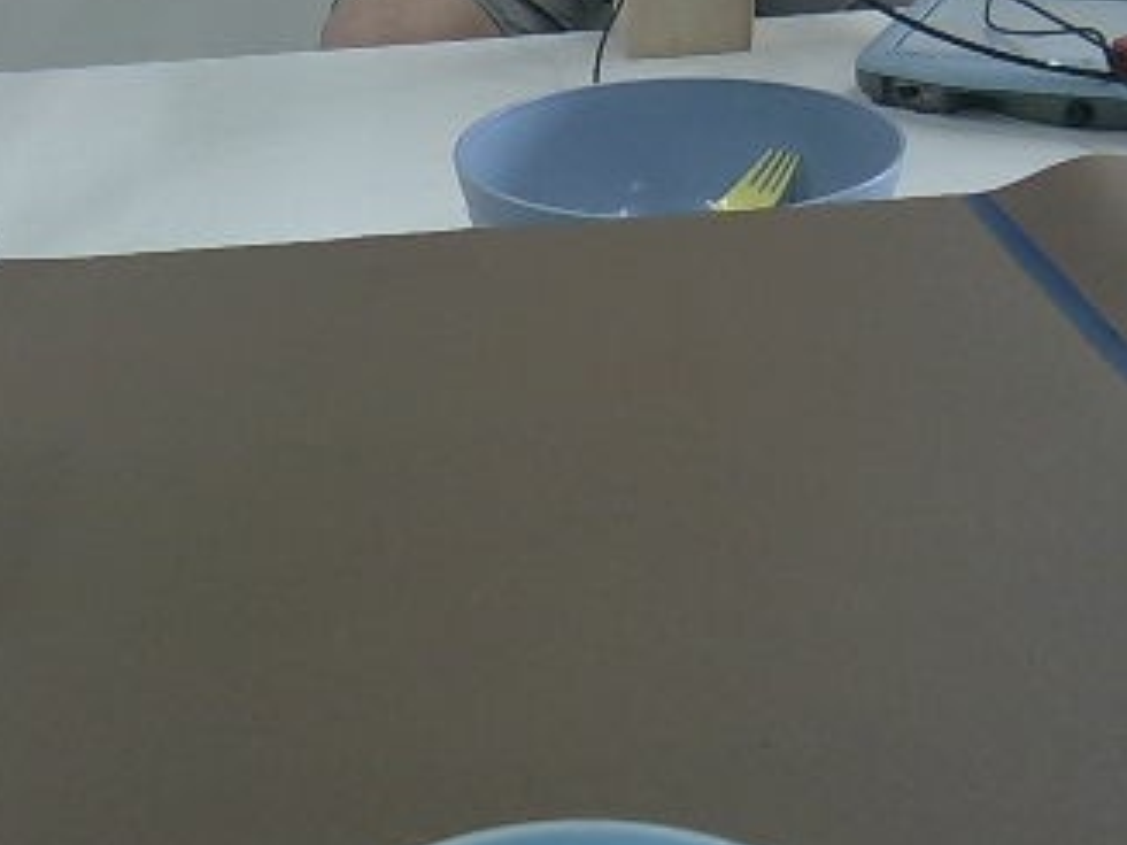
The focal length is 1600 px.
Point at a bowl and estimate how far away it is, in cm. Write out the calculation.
Pixel: (628, 146)
Edges: (455, 159), (899, 132)
Size in pixels = √((899 − 455)² + (159 − 132)²) = 445 px
Physical size ≈ 19.6 cm
Depth = focal length × physical size / size in pixels = 1600 × 19.6 / 445 = 70.5 cm
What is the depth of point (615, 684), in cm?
36.5
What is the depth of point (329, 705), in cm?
36.5
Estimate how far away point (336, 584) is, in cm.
40.6
